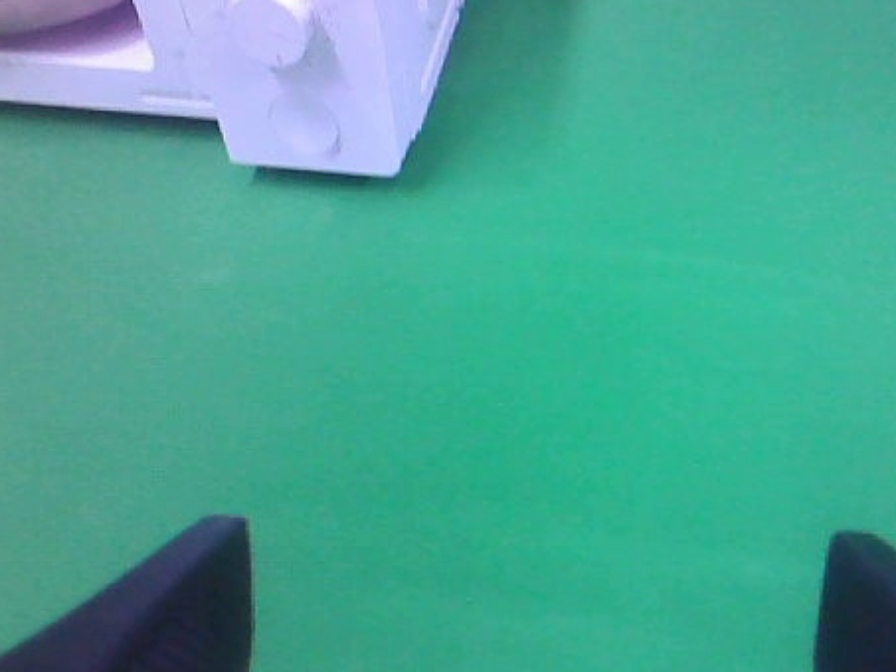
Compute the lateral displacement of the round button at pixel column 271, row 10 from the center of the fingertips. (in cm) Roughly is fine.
left by 11
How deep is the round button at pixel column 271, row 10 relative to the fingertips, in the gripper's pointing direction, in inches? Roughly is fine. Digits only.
14
